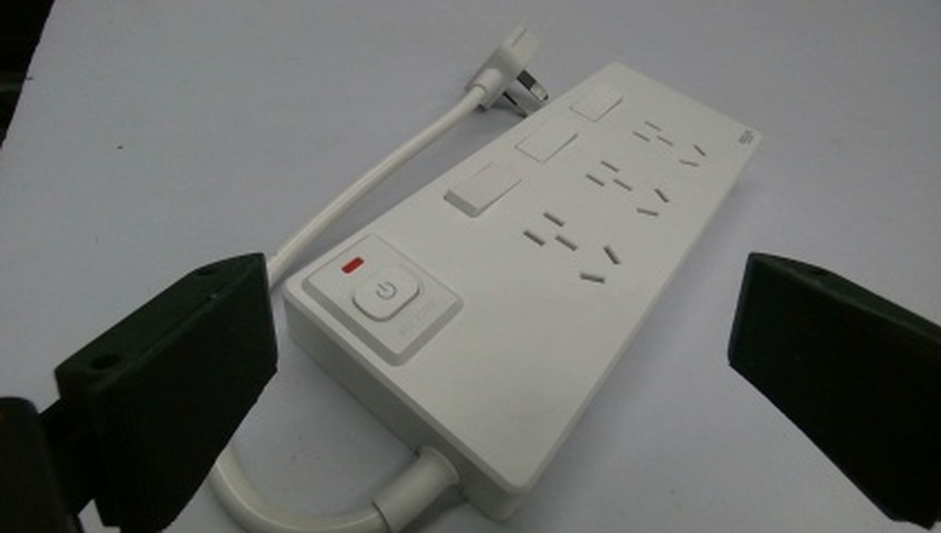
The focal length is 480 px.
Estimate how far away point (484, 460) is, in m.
0.11
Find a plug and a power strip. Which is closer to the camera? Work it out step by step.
Plug: pixel (500, 72), depth ≈ 23.0 cm
Power strip: pixel (469, 312), depth ≈ 14.0 cm
Comparison: 14.0 < 23.0
Closer: power strip
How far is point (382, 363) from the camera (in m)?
0.13
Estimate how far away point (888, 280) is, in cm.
21.3
